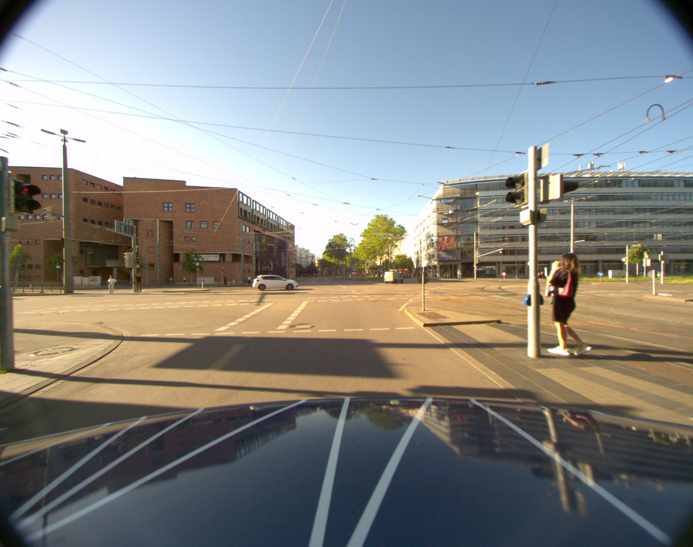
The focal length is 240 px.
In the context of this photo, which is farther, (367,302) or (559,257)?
(559,257)

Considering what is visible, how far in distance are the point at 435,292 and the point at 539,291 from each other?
1626cm

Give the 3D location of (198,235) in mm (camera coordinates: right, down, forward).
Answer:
(-30885, -8435, 50197)

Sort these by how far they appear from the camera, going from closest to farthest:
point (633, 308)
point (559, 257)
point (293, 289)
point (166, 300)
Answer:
point (633, 308)
point (166, 300)
point (293, 289)
point (559, 257)

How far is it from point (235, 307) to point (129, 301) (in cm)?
975

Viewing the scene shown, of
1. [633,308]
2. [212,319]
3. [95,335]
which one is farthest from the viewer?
[633,308]

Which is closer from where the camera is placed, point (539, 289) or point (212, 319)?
point (539, 289)

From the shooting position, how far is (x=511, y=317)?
8.46m

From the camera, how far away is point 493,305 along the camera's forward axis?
37.7 feet

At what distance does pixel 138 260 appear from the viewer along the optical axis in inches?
908

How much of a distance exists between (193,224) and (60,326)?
5326cm

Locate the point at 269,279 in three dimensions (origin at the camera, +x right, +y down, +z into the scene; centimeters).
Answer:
(-740, 34, 2314)

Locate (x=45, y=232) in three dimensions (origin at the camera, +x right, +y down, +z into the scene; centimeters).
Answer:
(-5396, -775, 4338)

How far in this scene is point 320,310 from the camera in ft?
35.4

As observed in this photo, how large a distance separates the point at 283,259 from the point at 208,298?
144 feet

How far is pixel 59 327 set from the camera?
26.8 feet

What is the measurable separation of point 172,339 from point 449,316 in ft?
27.4

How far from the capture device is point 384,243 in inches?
2754

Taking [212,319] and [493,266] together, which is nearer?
[212,319]

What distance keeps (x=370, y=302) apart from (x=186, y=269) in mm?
50264

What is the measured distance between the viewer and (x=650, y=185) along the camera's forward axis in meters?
61.2

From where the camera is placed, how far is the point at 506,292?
62.4ft

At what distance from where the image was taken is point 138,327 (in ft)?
27.8
